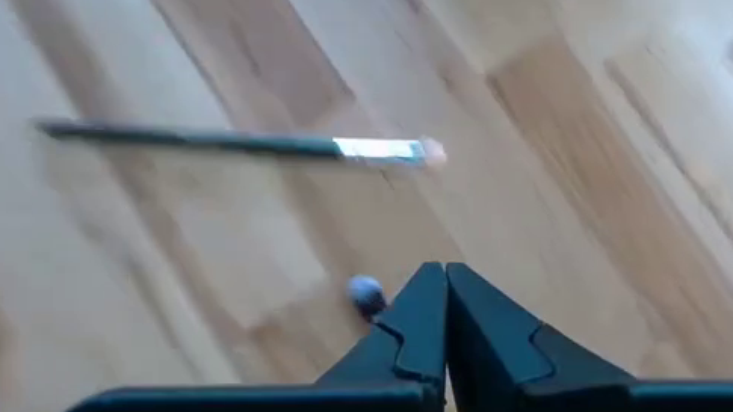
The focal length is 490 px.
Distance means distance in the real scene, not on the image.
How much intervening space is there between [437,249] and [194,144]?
0.309 ft

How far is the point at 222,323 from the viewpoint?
170mm

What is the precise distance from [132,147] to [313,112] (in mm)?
65

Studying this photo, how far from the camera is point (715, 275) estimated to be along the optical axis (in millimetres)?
170

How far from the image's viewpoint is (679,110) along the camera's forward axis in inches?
7.05

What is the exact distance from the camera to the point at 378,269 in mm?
172

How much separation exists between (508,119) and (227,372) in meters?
0.132

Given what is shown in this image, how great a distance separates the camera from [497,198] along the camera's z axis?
0.575 feet

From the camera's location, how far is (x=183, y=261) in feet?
0.569

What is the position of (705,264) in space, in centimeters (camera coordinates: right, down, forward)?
(12.4, 2.2, 17.0)

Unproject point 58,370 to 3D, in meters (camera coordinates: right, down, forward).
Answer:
(-0.100, 0.054, 0.169)

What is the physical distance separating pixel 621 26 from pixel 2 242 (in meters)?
0.238

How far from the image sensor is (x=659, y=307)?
0.552 feet

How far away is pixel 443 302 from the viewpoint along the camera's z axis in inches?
3.27

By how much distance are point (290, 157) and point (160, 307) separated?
67 mm

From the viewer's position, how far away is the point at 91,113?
0.597 ft

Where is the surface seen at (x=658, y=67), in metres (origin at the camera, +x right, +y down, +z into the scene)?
(0.114, -0.054, 0.182)

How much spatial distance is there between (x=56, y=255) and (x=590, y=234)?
18.6cm
